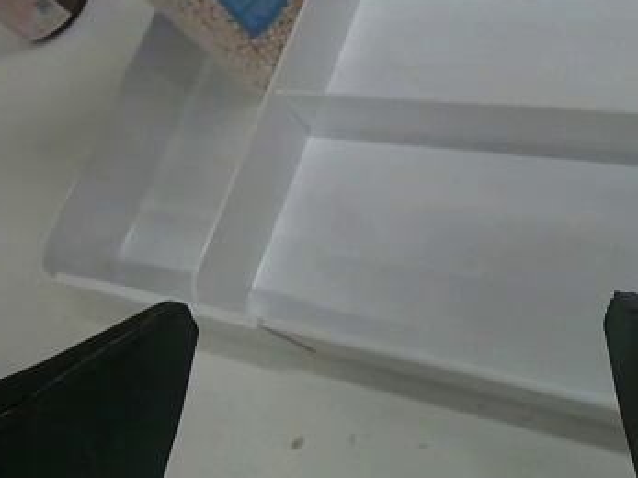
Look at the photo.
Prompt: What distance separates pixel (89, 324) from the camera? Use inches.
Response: about 14.9 inches

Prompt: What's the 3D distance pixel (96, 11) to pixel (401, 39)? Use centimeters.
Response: about 24.1 centimeters

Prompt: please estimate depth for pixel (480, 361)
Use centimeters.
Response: about 26.3 centimeters

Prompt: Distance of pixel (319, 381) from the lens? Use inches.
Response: about 11.8 inches

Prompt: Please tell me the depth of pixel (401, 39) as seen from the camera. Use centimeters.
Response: about 34.5 centimeters

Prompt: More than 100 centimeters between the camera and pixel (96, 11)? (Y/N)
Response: N

